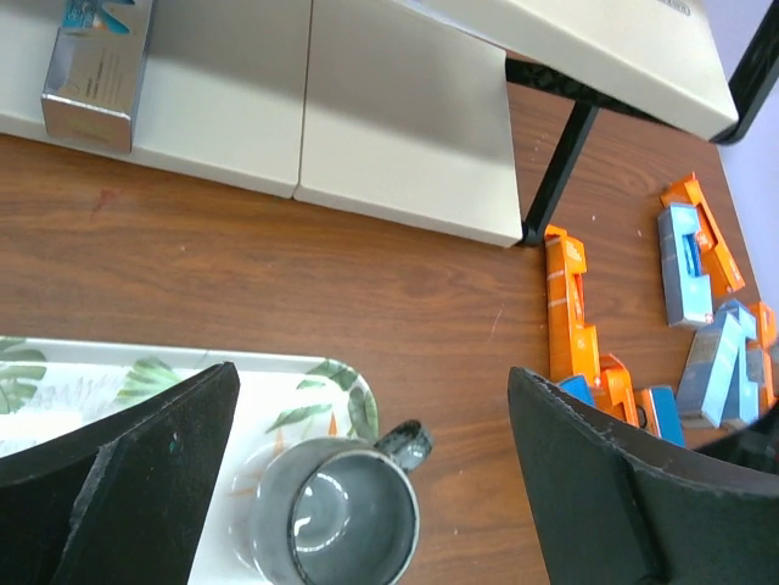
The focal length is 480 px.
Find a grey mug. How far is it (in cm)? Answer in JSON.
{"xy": [341, 519], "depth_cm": 33.4}
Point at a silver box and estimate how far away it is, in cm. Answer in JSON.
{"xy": [94, 59], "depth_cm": 29.2}
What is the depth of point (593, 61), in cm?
25.4
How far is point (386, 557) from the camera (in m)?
0.283
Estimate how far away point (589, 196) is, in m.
0.593
